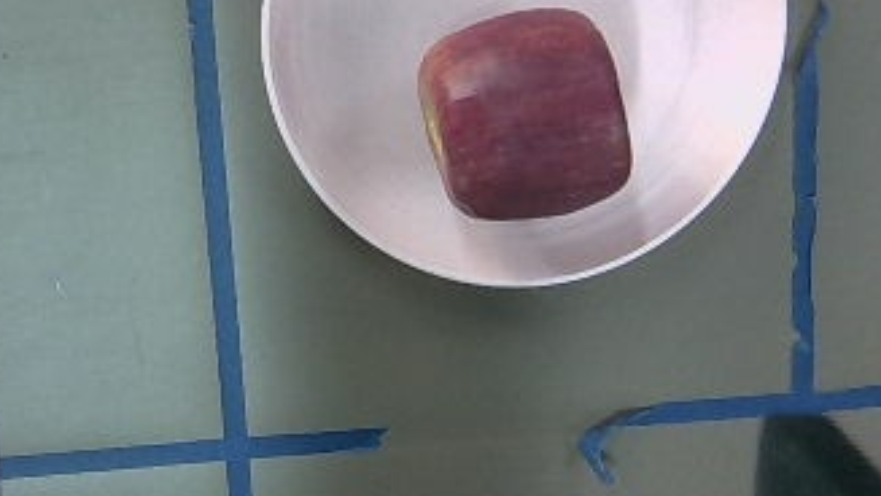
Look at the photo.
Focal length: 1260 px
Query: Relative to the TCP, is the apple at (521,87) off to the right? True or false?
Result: True.
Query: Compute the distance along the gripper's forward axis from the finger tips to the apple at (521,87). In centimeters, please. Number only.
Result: 27.2
